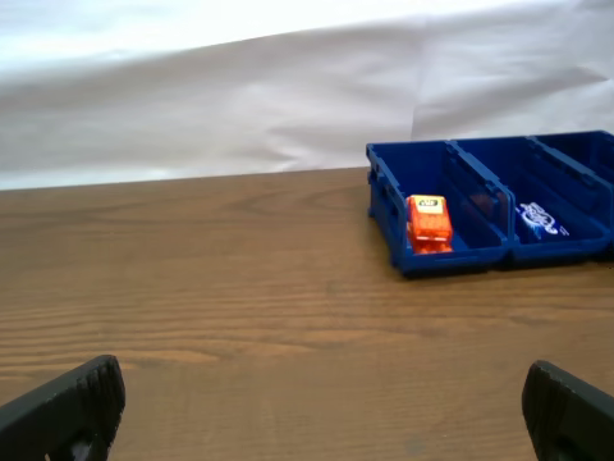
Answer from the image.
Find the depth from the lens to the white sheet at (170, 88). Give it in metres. Its depth is about 0.559 m.
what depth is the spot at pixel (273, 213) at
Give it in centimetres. Estimated at 52.5 cm.
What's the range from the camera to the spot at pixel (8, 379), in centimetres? Roughly 31.5 cm.
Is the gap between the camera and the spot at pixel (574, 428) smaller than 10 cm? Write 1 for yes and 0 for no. 1
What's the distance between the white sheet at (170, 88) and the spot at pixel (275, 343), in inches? Approximately 15.4 in.
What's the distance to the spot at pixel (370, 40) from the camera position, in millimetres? Maybe 537 mm.
